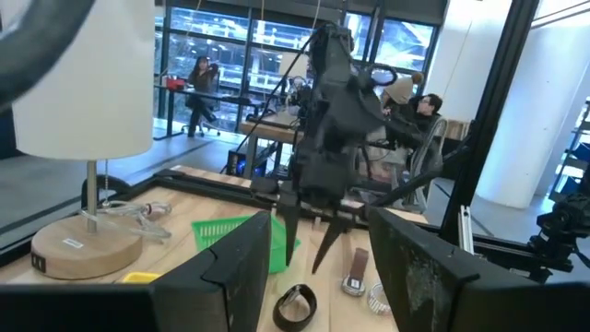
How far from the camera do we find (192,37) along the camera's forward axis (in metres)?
4.107

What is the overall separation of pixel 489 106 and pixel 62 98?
0.716 meters

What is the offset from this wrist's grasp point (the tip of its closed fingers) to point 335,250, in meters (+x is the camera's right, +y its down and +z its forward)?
(0.066, 0.144, 0.491)

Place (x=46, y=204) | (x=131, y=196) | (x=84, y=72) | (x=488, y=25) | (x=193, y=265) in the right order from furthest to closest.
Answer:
(x=488, y=25) → (x=46, y=204) → (x=131, y=196) → (x=84, y=72) → (x=193, y=265)

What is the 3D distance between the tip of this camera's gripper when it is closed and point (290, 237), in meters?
0.283

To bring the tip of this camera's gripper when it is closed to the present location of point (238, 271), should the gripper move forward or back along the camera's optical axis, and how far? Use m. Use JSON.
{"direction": "back", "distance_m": 0.045}

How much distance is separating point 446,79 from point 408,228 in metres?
4.155

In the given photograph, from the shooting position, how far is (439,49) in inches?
144.30

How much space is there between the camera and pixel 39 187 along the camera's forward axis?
8.169 ft

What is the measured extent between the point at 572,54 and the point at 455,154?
4.012 meters

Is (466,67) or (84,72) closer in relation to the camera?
(84,72)

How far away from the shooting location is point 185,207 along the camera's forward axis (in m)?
0.669

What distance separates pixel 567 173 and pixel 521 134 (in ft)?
2.344

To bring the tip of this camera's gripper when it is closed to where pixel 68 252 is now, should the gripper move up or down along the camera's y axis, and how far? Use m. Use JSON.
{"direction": "down", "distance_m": 0.094}

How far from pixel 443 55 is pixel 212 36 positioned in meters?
3.040

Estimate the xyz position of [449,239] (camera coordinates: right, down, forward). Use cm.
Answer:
(35.4, 16.3, 68.9)

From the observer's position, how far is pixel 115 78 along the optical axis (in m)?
0.361

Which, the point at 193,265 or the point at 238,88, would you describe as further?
the point at 238,88

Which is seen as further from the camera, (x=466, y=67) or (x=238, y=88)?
(x=238, y=88)

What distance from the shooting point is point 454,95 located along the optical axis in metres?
3.640

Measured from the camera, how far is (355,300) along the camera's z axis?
46.2cm

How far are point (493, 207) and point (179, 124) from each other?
438.4 cm

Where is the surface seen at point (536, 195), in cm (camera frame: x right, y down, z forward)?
(301.6, 32.7, 372.6)

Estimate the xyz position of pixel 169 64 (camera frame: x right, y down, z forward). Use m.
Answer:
(-1.810, -1.486, 4.201)

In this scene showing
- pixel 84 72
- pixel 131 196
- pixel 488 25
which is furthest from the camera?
pixel 488 25

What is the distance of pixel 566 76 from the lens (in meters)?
3.356

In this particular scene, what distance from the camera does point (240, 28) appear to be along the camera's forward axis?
4.049 meters
